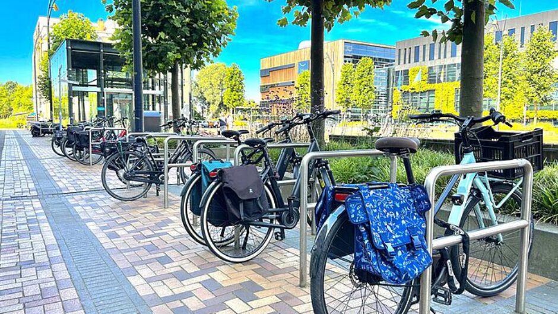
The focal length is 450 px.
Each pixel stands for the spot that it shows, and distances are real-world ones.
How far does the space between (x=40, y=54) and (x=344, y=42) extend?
4866cm

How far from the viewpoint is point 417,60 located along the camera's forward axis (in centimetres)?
6438

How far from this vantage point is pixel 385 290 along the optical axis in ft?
10.7

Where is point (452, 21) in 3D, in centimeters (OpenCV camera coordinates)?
(224, -175, 574)

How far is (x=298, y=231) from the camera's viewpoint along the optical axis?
517 centimetres

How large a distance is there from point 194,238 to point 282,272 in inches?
42.0

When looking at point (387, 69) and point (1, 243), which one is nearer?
point (1, 243)

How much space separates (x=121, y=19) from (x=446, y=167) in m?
12.2

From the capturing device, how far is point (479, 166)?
103 inches

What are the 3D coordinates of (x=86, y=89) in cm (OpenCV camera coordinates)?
(-1009, -356, 2339)

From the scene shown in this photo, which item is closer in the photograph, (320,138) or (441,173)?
(441,173)

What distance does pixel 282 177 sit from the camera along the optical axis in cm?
473

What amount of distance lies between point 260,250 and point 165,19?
952 cm

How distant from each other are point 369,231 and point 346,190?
0.29 meters

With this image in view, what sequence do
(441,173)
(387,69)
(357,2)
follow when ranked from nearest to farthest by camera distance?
(441,173)
(357,2)
(387,69)

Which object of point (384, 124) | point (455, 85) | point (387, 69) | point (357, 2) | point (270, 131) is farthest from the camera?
point (387, 69)

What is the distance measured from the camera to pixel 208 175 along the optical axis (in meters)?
4.07

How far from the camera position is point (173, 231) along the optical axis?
516 cm

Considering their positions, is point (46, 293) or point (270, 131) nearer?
point (46, 293)

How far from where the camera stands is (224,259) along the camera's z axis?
13.0 feet

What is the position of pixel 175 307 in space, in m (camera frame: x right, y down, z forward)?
(-0.73, 1.06, 3.15)

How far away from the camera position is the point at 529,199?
9.64 feet

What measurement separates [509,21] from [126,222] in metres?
54.7
